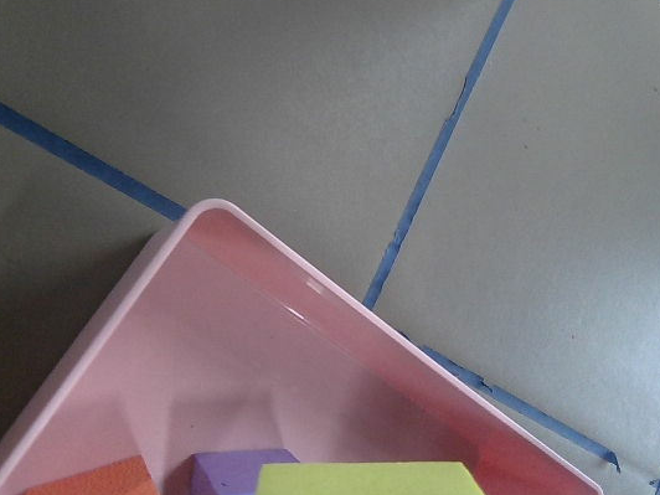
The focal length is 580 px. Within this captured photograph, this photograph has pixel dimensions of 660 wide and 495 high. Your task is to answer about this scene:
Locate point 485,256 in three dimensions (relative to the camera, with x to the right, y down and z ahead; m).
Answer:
(0.104, 0.006, 0.385)

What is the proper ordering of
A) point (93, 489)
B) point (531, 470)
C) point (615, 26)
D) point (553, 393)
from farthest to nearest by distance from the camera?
point (615, 26) → point (553, 393) → point (531, 470) → point (93, 489)

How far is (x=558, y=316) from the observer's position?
416 mm

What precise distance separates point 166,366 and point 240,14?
19.4 cm

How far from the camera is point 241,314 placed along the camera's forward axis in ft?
1.012

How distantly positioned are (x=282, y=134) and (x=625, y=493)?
15.10 inches

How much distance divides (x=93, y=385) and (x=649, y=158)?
44.6 centimetres

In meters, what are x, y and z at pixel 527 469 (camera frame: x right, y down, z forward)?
(0.126, 0.142, 0.364)

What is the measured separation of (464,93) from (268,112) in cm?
14.2

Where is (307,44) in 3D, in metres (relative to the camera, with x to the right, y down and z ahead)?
(-0.013, -0.118, 0.337)

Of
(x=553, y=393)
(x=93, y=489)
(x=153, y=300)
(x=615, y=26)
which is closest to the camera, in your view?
(x=93, y=489)

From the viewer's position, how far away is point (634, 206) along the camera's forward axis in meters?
0.461

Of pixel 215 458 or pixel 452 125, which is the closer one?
pixel 215 458

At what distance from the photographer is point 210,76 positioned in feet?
1.019

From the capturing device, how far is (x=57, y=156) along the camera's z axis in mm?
276

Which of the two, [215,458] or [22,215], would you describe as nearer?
[22,215]

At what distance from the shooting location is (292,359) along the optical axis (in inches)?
12.66

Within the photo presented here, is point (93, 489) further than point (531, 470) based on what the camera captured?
No

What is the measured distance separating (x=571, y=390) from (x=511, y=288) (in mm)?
96

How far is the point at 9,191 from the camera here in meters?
0.265

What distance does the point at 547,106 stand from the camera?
419 millimetres

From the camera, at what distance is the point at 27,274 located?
26.4 cm

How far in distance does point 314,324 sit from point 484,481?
0.166m
